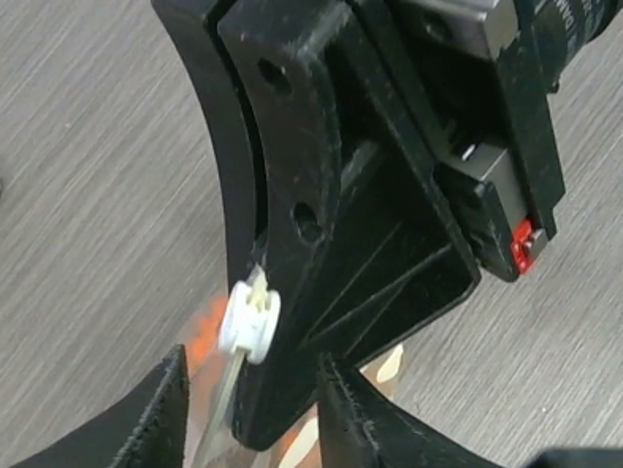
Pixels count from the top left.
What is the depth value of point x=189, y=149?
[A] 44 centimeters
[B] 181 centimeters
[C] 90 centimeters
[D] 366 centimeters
[A]
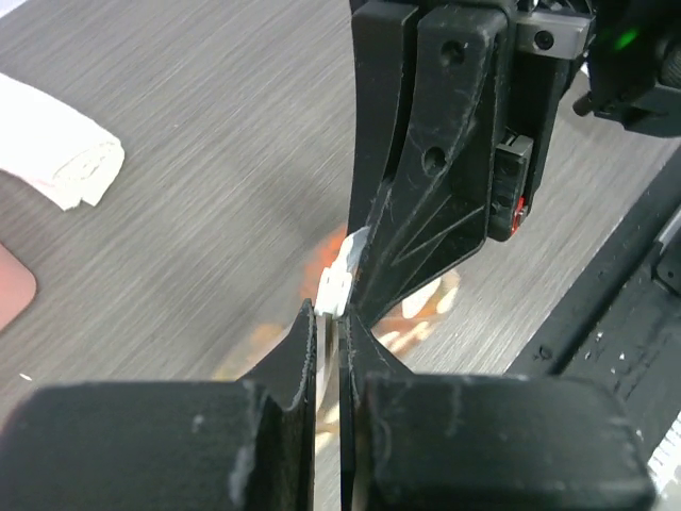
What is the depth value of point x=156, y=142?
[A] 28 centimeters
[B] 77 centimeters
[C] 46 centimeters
[C]
